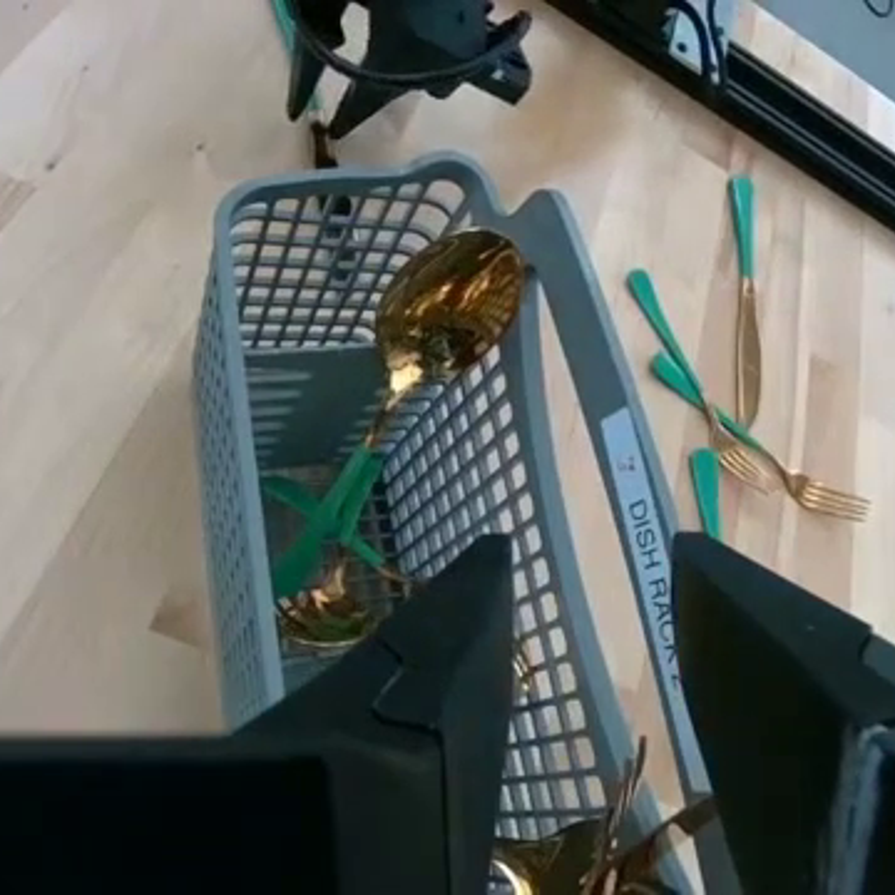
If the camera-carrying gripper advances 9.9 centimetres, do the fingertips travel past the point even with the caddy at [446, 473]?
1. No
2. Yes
1
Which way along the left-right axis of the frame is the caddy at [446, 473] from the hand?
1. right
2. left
2
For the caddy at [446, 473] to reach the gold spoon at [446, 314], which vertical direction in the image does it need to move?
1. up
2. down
1
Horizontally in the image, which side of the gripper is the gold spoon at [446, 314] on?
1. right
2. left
2
